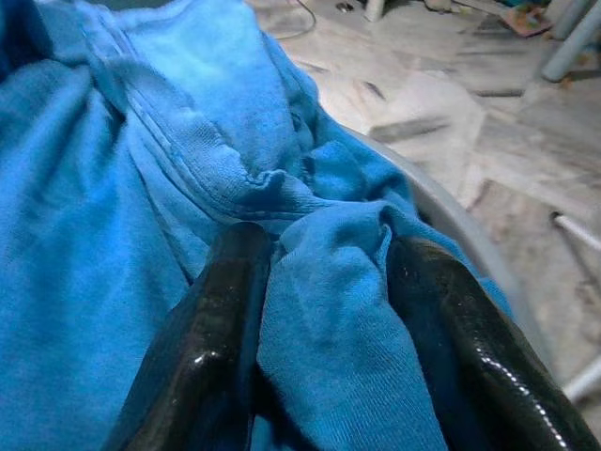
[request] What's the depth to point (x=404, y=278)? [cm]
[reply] 8.0 cm.
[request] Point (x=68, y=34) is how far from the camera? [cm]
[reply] 16.4 cm.
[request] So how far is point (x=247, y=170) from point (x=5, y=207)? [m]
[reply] 0.065 m.
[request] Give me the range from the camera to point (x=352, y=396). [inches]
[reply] 2.5 in.
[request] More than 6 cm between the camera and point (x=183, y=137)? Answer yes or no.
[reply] Yes.
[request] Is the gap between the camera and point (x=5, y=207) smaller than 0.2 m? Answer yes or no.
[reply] Yes.
